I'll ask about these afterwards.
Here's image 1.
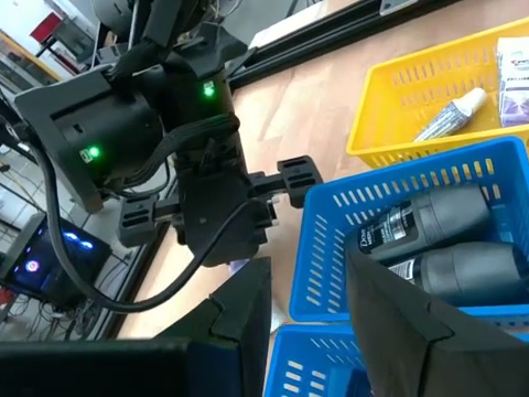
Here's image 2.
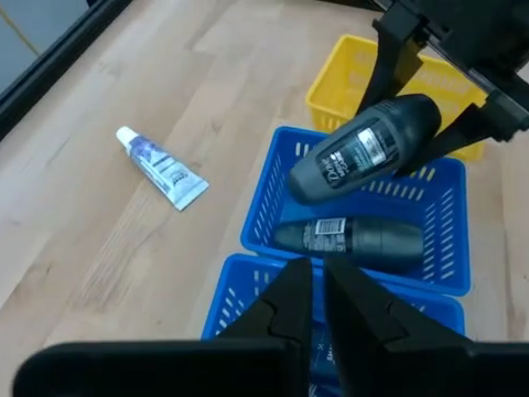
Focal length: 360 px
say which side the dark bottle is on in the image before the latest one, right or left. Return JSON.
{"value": "right"}
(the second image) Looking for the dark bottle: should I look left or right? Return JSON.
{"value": "right"}
